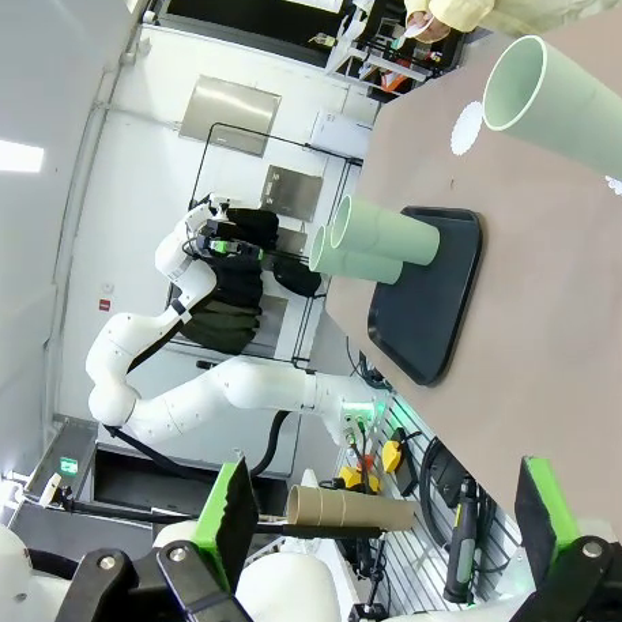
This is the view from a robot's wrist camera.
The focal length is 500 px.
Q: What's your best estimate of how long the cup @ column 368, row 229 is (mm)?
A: ~175 millimeters
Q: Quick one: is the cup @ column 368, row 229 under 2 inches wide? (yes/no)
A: No
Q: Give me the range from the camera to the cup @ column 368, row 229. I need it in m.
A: ~0.720 meters
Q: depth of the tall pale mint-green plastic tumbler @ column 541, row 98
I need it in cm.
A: ~31.6 centimeters
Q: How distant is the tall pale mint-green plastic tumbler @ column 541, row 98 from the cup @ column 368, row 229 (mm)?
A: ~424 millimeters
